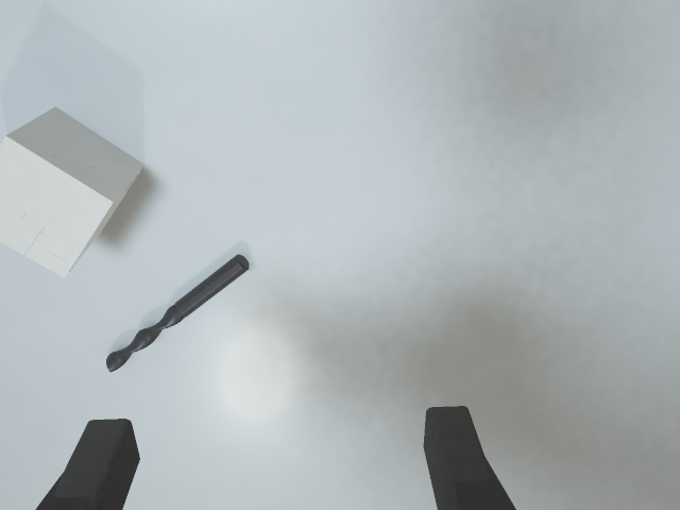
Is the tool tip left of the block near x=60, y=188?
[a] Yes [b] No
b
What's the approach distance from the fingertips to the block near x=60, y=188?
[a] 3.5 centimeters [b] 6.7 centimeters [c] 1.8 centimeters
b
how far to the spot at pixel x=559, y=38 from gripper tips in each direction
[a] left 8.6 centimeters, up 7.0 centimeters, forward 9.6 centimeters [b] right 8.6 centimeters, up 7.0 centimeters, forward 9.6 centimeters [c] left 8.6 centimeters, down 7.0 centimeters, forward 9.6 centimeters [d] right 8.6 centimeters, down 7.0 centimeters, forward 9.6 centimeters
b
